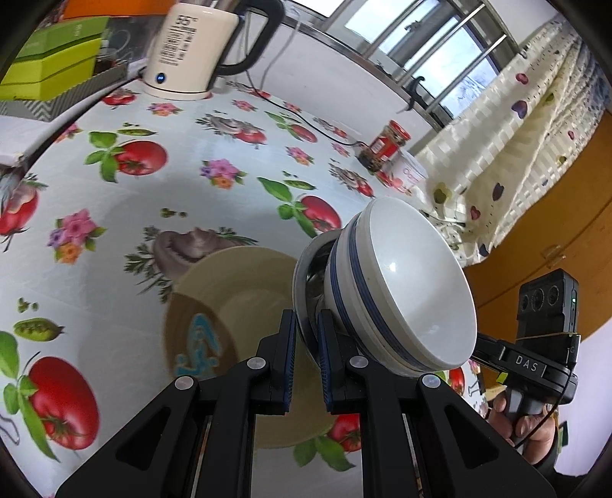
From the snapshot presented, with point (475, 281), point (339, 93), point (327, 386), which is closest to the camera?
point (327, 386)

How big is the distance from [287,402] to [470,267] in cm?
123.8

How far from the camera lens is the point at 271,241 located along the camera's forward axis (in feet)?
0.800

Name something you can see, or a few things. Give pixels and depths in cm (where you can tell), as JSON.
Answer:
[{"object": "white tub", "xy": [411, 172], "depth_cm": 53.6}, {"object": "flowered tablecloth", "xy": [184, 184], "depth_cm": 21.8}, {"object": "steel bowl", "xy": [301, 276], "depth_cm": 13.6}, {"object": "cream electric kettle", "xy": [191, 49]}, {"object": "red-lidded jar", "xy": [386, 146], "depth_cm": 48.3}]

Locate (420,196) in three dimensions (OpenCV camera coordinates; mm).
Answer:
(392, -205, 709)

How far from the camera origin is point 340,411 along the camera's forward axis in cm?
6.6

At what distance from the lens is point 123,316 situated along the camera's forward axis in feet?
0.423

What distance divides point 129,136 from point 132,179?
86mm

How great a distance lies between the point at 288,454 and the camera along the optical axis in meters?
0.136

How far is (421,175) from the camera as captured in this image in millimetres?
541

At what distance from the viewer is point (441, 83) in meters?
0.538

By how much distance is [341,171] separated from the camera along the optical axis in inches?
17.37

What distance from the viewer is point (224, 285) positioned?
6.29 inches

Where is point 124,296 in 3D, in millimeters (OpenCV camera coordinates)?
(-134, 29, 136)

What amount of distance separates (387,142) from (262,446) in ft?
1.883

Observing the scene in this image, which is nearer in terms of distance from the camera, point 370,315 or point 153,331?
point 370,315

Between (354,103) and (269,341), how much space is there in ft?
2.300

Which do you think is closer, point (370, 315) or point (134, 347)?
point (370, 315)
